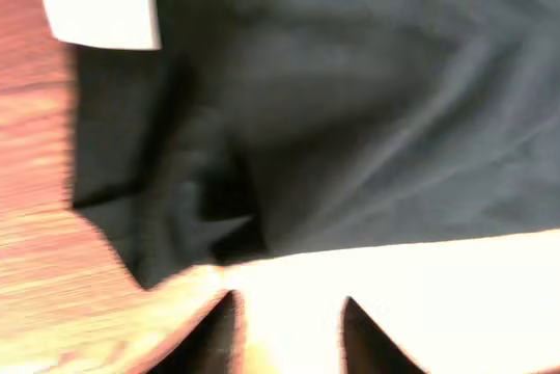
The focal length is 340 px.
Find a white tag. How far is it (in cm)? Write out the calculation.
Location: (104, 21)
Opposite edges: (49, 25), (158, 25)
Size in pixels = 158 - 49 = 109 px
True size ≈ 3.8 cm
Depth = focal length × true size / size in pixels = 340 × 3.8 / 109 = 11.9 cm
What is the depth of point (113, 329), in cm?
21.3
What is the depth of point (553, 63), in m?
0.159
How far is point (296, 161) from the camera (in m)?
0.165
